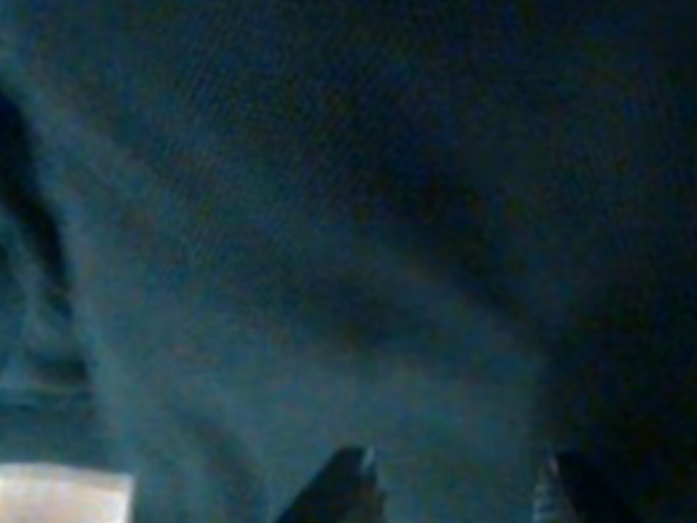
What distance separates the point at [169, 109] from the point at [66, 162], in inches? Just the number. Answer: 0.9
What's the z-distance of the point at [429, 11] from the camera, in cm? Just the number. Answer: 10.3
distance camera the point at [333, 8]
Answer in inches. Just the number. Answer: 4.2
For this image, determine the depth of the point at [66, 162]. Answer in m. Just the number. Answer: 0.135
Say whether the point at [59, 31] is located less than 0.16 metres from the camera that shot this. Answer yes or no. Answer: yes
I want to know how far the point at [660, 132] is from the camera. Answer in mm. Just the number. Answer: 96
